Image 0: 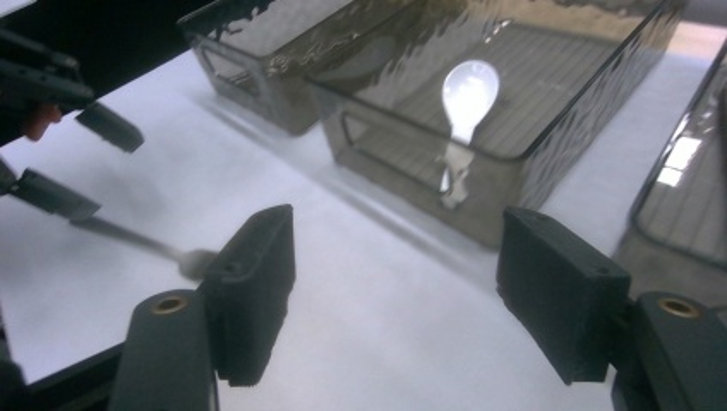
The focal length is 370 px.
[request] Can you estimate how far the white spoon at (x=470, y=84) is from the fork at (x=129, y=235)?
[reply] 290 mm
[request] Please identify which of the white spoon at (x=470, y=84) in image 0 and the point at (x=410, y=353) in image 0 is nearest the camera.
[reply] The point at (x=410, y=353) in image 0
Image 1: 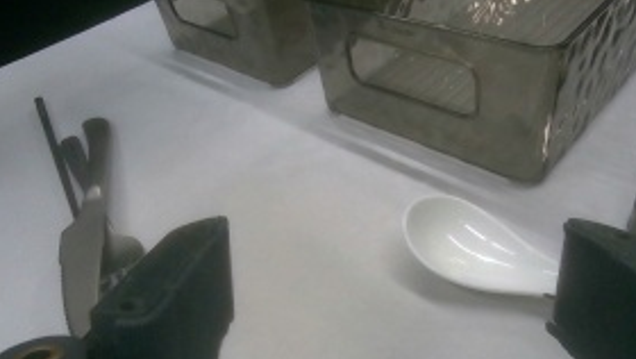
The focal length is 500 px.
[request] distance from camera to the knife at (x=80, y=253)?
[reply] 250 mm
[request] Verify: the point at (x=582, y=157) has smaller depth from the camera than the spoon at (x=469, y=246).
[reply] No
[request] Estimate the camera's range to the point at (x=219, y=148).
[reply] 325 mm
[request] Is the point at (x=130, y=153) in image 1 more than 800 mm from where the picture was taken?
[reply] No
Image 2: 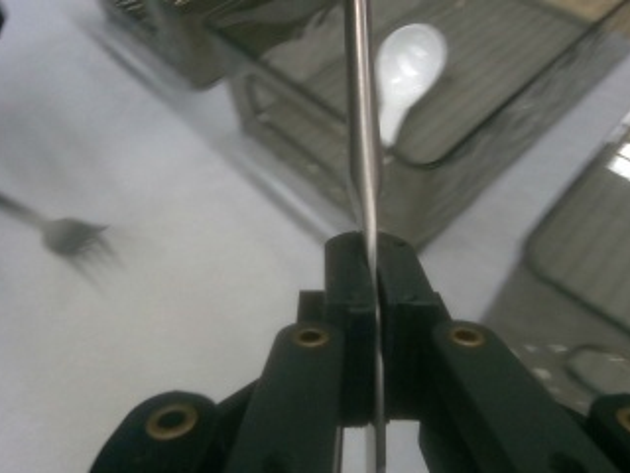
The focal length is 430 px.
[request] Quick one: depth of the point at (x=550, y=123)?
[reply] 253 mm
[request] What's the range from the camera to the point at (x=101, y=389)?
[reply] 206 mm
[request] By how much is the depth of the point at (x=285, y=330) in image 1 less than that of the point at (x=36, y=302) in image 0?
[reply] 50 mm
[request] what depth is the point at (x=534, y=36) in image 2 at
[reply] 312 mm
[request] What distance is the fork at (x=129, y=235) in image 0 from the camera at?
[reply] 286 mm
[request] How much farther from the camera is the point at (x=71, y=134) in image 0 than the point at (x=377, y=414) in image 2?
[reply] 323 mm
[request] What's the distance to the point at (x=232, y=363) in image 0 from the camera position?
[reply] 69 mm
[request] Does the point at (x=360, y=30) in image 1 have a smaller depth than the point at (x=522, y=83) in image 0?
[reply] Yes
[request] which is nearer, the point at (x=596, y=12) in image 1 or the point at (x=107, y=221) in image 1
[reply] The point at (x=596, y=12) in image 1
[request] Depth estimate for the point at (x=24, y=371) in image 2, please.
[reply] 214 mm
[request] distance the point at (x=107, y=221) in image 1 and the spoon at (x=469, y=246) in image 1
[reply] 194 mm
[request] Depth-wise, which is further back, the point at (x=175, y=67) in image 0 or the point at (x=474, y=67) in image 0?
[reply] The point at (x=175, y=67) in image 0
